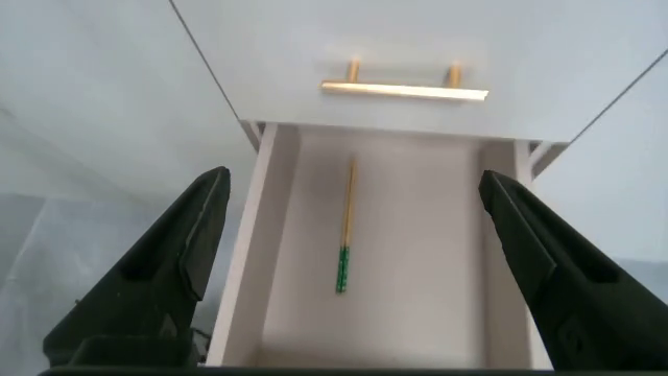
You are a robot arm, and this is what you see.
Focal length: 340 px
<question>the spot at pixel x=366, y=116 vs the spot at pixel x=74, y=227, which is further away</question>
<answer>The spot at pixel x=74, y=227 is further.</answer>
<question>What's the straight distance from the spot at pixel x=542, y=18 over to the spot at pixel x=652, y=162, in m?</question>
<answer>Around 0.286 metres, point to point.</answer>
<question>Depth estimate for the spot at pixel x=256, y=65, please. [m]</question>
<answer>Roughly 0.326 metres.</answer>
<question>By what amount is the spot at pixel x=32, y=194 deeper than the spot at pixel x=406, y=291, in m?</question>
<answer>The spot at pixel x=32, y=194 is 0.295 metres farther back.</answer>
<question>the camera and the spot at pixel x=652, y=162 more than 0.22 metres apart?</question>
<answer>Yes.</answer>
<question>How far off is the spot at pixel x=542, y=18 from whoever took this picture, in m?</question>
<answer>The depth is 0.243 metres.</answer>
